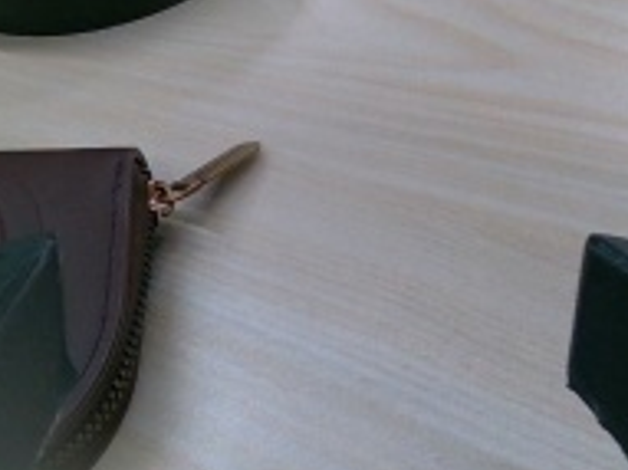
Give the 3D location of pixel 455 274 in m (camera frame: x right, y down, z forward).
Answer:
(0.032, 0.009, 0.165)

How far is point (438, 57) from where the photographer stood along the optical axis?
0.668 feet

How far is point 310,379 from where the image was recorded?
0.507 ft

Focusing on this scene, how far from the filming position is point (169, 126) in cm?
20.0

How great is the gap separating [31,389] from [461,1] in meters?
0.176

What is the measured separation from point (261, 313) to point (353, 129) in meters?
0.058

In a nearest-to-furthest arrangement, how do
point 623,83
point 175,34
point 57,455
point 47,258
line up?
point 47,258, point 57,455, point 623,83, point 175,34

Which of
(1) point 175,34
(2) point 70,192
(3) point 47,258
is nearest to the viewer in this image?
(3) point 47,258

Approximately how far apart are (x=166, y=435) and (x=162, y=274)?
0.041 meters

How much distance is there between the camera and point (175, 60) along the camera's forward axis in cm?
21.5

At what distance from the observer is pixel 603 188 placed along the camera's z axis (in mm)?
174

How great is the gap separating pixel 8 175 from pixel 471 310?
110 millimetres

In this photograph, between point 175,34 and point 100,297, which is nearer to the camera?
point 100,297

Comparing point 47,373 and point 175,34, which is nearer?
point 47,373

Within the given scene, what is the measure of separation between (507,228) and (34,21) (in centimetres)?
16.0

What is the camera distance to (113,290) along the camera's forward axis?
0.144 metres

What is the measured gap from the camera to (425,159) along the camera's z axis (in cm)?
18.4

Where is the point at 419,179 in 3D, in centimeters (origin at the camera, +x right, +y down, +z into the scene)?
(2.6, -1.4, 18.1)

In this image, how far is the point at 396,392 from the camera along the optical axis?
15.1 cm

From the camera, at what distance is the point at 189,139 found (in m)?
0.196

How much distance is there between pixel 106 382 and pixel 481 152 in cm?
10.7

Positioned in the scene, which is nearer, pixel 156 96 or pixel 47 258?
pixel 47 258

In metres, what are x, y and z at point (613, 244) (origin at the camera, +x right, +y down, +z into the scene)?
(0.038, 0.001, 0.094)
